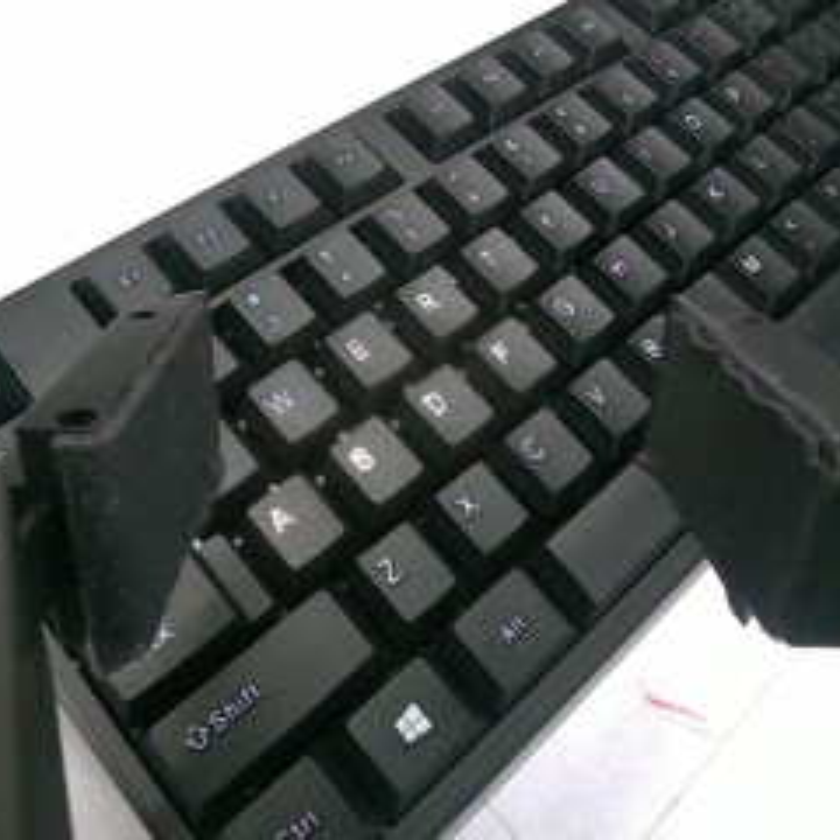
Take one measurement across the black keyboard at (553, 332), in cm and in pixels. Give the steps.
Real size ≈ 12.9 cm
Opposite edges: (420, 83), (684, 576)
Size in pixels = √((684 - 420)² + (576 - 83)²) = 559 px
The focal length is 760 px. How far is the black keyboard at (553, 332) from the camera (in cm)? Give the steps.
Depth = focal length × real size / size in pixels = 760 × 12.9 / 559 = 17.5 cm
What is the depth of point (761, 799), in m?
0.142
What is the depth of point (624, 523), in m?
0.145
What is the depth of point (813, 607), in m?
0.079
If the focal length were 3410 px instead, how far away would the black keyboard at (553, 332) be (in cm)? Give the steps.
Depth = focal length × real size / size in pixels = 3410 × 12.9 / 559 = 78.7 cm
